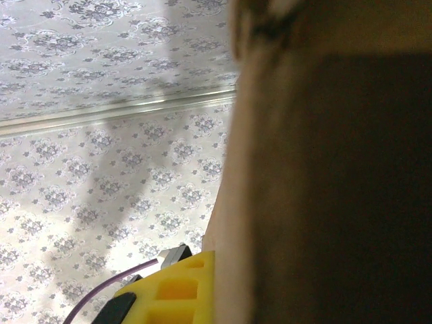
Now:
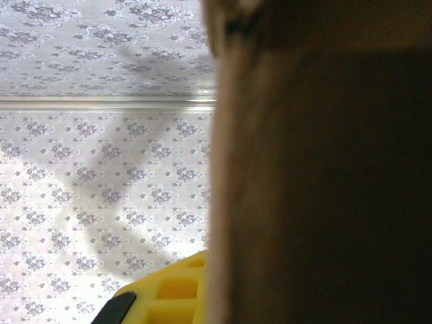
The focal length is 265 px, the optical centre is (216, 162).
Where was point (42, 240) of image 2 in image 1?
[19, 278]
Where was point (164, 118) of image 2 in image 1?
[129, 125]
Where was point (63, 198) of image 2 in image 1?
[35, 229]
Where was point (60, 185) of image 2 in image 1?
[29, 216]
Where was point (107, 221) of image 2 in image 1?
[88, 243]
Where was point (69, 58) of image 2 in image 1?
[10, 74]
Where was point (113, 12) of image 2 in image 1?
[51, 13]
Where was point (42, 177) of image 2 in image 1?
[6, 210]
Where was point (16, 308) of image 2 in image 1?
out of view
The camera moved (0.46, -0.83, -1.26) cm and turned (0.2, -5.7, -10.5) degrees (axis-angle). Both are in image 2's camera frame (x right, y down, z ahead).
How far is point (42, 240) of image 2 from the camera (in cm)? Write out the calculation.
Same point in image 1: (19, 278)
Lens distortion: small
Without the rotation = (19, 278) rotated by (-0.2, 5.7, 10.5) degrees = (41, 238)
Disparity in y = 238 - 240 = -2 px, too small to triangulate
Depth ≈ 67.8 cm
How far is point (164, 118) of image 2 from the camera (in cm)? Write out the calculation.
Same point in image 1: (129, 125)
Lens distortion: small
Without the rotation = (129, 125) rotated by (-0.2, 5.7, 10.5) degrees = (165, 114)
Disparity in y = 114 - 118 = -4 px, too small to triangulate
Depth ≈ 68.9 cm
